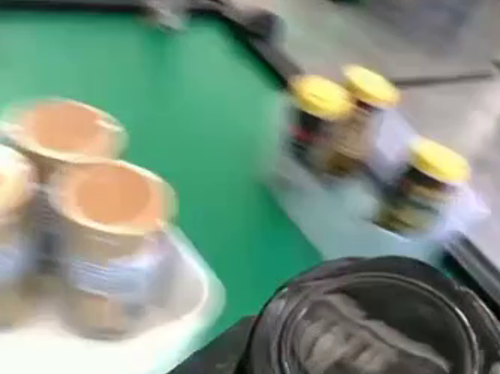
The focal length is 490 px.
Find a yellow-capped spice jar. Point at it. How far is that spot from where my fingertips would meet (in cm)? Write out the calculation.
Where the fingertips would meet: at (368, 340), depth ≈ 10.9 cm
Yellow-capped spice jar: at (434, 175), depth ≈ 41.8 cm
Ahead = object depth - fingertip depth = 41.8 - 10.9 = 30.9 cm
Right of the fingertips ≈ 8.7 cm
Down from the fingertips ≈ -8.9 cm
Total distance = √(ahead² + right² + down²) = √(30.9² + 8.7² + (-8.9)²) = 33.3 cm
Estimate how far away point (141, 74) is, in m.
0.575
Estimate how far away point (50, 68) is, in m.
0.529
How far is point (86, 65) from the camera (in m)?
0.554
